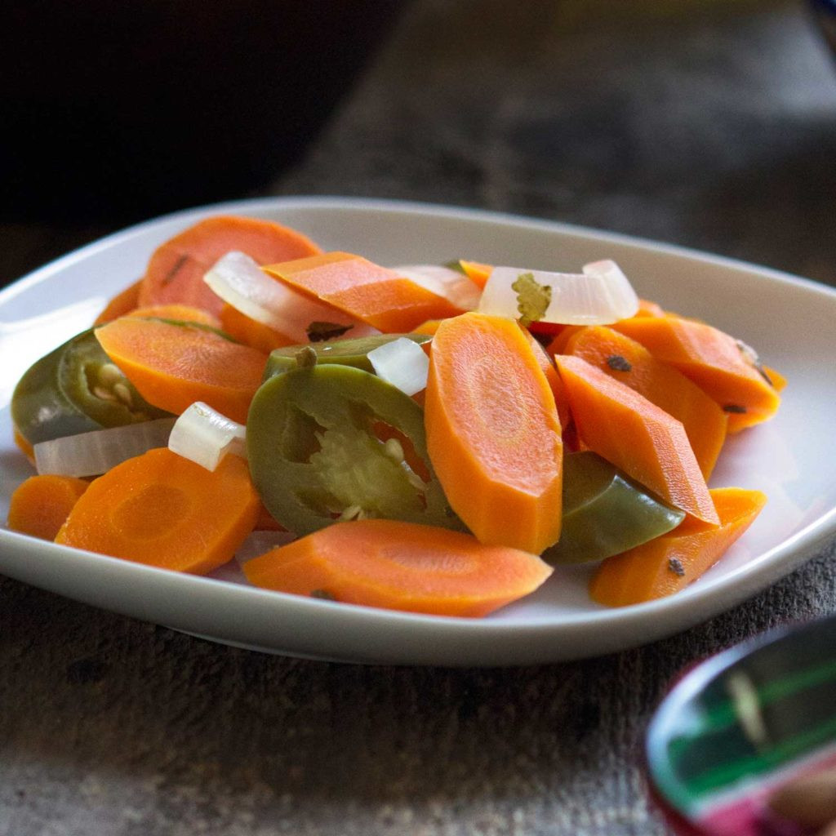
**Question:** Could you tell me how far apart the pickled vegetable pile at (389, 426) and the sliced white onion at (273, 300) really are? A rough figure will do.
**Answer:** From the pickled vegetable pile at (389, 426) to the sliced white onion at (273, 300) it is 45 millimeters.

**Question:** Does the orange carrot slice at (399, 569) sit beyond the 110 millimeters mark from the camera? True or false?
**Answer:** true

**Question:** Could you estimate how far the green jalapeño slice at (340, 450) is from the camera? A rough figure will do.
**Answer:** The photo places the green jalapeño slice at (340, 450) at a depth of 282 millimeters.

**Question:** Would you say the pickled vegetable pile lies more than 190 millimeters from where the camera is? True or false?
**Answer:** true

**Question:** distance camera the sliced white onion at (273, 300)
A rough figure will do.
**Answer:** The sliced white onion at (273, 300) appears at a camera distance of 319 millimeters.

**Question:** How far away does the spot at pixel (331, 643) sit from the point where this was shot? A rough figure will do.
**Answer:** In camera coordinates, the spot at pixel (331, 643) has a depth of 258 millimeters.

